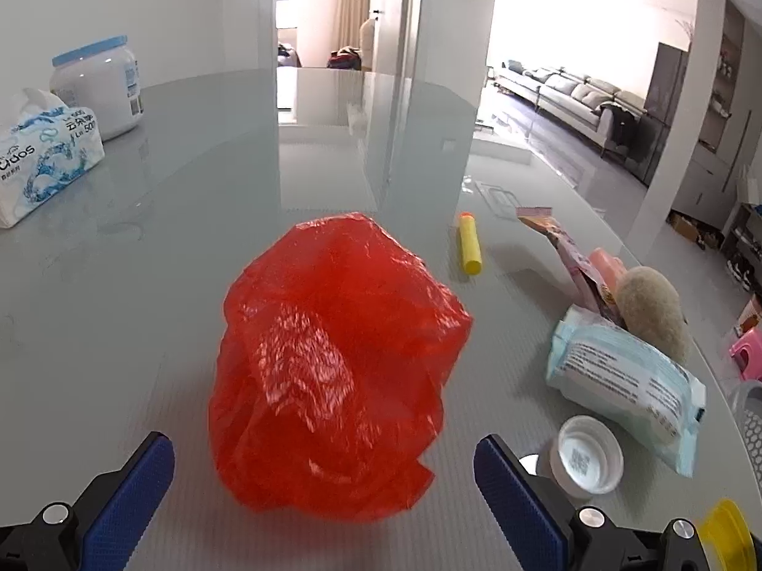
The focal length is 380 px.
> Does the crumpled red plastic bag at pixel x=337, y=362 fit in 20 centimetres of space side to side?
yes
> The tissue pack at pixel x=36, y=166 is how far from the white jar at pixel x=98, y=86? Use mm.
191 millimetres
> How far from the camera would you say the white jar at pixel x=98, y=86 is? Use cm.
37.5 centimetres
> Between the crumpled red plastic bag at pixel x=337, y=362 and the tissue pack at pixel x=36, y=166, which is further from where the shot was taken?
the tissue pack
